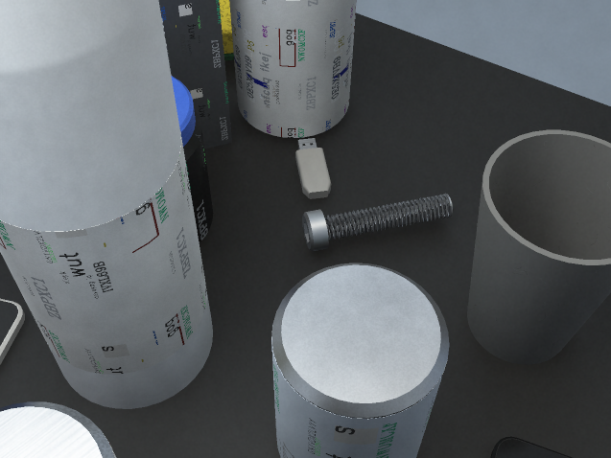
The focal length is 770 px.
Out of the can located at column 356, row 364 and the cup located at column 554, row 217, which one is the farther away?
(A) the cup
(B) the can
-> (A)
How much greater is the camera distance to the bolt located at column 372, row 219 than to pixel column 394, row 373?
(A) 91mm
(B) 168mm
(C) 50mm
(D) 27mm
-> (B)
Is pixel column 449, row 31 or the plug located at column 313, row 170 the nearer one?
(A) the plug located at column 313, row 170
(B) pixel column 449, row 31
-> (A)
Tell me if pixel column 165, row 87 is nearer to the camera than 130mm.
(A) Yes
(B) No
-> (B)
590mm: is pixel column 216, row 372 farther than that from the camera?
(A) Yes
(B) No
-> (B)
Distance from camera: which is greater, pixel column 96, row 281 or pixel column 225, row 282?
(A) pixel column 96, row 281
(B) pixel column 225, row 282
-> (B)
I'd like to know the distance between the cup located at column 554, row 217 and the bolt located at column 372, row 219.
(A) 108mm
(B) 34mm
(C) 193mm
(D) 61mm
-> (A)
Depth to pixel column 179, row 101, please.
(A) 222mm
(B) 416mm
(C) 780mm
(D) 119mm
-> (B)
